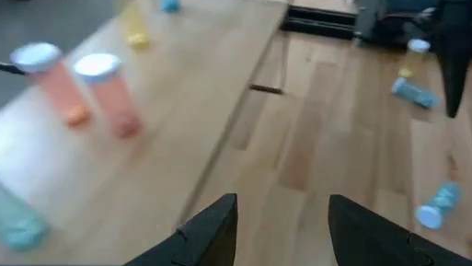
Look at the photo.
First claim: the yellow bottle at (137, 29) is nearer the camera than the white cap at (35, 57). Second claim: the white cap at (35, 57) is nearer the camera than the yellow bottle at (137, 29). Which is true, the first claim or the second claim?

the second claim

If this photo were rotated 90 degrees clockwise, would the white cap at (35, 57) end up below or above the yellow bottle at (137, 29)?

above

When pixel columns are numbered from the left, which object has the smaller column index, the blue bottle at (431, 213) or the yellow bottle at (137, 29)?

the yellow bottle

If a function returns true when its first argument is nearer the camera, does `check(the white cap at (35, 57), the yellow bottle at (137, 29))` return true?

yes

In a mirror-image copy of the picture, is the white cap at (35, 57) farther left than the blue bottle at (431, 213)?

no

